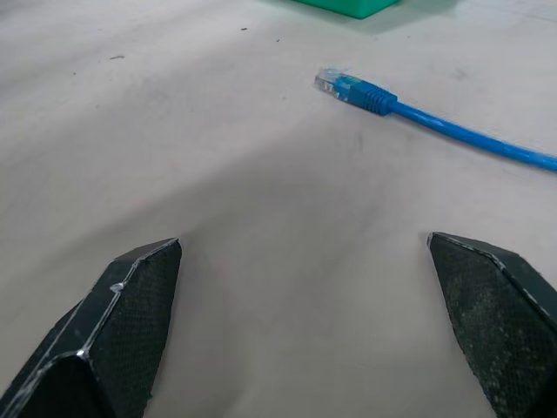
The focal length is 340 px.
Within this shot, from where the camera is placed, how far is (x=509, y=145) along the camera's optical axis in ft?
0.418

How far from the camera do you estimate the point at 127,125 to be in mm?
157

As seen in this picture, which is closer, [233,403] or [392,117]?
[233,403]

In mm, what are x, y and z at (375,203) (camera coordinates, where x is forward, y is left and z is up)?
(117, -35, 2)

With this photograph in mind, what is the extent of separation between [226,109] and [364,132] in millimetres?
64

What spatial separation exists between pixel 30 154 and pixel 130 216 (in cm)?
6.7

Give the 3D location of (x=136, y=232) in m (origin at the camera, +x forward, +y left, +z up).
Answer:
(0.113, 0.045, -0.008)

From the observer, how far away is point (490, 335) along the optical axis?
7.1 centimetres

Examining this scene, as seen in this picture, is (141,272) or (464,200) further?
(464,200)

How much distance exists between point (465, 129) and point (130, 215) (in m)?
0.131

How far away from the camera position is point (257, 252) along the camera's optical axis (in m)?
0.106

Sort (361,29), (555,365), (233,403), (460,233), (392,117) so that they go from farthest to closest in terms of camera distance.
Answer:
(361,29) → (392,117) → (460,233) → (233,403) → (555,365)

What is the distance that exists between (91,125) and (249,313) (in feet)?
0.401

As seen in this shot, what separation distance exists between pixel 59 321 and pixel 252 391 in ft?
0.147

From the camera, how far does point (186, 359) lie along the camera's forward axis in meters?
0.086

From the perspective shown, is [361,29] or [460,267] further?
[361,29]

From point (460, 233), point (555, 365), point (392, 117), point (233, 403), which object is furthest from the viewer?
point (392, 117)

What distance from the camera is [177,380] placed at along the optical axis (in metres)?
0.083

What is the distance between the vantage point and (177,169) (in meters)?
0.133

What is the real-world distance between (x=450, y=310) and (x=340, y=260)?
0.032 meters

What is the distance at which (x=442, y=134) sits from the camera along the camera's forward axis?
139 mm

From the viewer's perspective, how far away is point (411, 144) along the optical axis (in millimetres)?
137

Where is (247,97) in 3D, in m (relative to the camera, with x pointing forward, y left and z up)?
(0.167, 0.013, 0.054)
